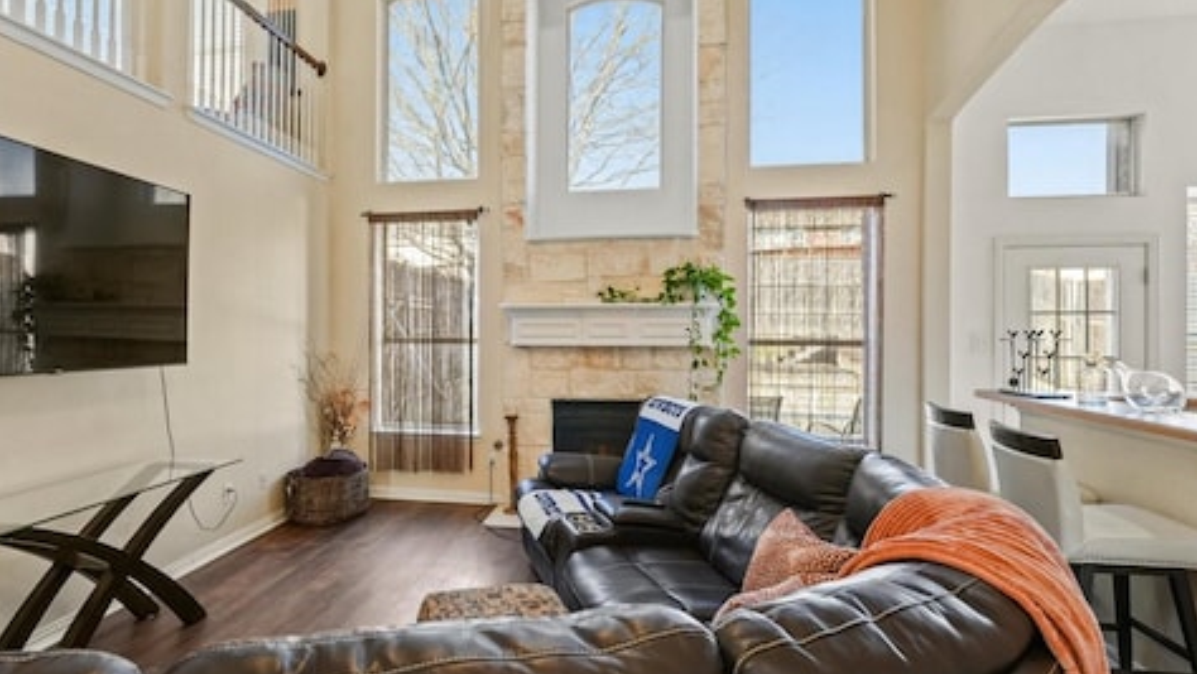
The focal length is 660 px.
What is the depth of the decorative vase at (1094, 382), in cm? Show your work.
Edge pixels: (1094, 355), (1094, 404)
Real size ≈ 35.1 cm
Size in the image = 404 − 355 = 49 px
Distance from the camera = focal length × real size ÷ size in the image = 660 × 35.1 ÷ 49 = 472.8 cm
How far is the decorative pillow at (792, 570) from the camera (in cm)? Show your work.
Edge pixels: (783, 510), (717, 620)
Real size ≈ 32.9 cm
Size in the image = √((783 − 717)² + (620 − 510)²) = 128 px
Distance from the camera = focal length × real size ÷ size in the image = 660 × 32.9 ÷ 128 = 169.6 cm
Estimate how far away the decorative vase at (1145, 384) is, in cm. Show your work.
Edge pixels: (1116, 380), (1186, 397)
Real size ≈ 28.4 cm
Size in the image = √((1186 − 1116)² + (397 − 380)²) = 72 px
Distance from the camera = focal length × real size ÷ size in the image = 660 × 28.4 ÷ 72 = 260.3 cm
